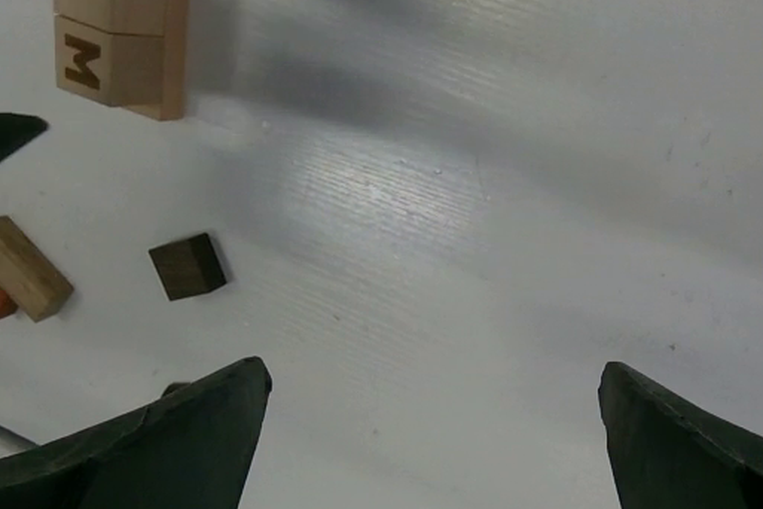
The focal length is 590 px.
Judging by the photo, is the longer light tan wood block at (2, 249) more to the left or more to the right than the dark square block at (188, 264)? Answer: left
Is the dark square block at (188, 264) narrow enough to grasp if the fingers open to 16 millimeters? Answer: nope
